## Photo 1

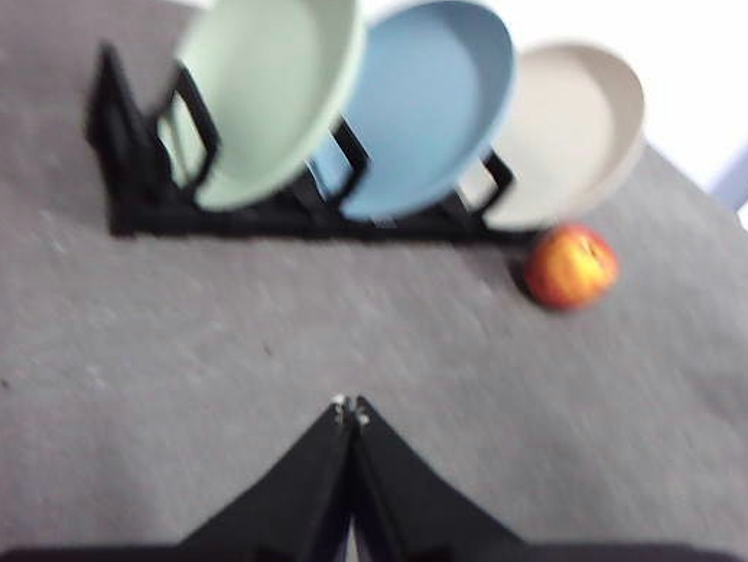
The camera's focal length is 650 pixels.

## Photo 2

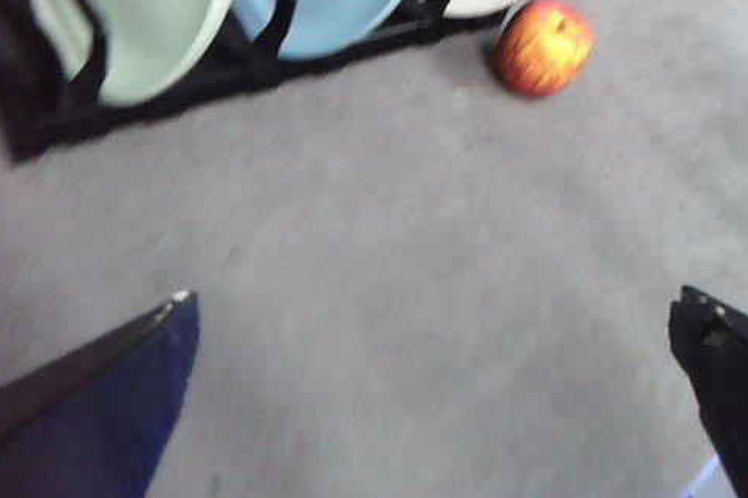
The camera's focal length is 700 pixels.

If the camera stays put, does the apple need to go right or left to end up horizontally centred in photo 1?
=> Left.
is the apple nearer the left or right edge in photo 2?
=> Right.
